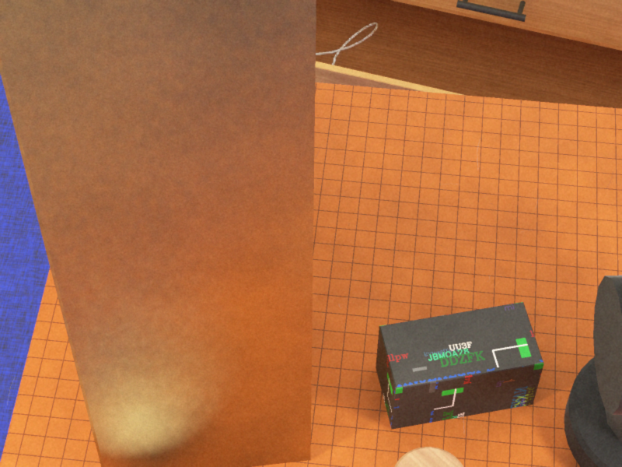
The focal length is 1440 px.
Query: Taking 3 m as the threshold, is the box at x=458, y=365 beyond it from the camera? Reply YES or NO.
Result: NO
Query: closer to camera: point x=152, y=169 or point x=317, y=356?
Result: point x=152, y=169
Query: what's the real distance point x=317, y=356 to the box at x=458, y=365
In m, please.
Result: ~0.15 m
Query: In this picture, how far from the camera is point x=326, y=40 (m)?
Result: ~2.29 m
Query: Estimate how far from the lens point x=381, y=327 is. In m, please.
Result: ~1.23 m
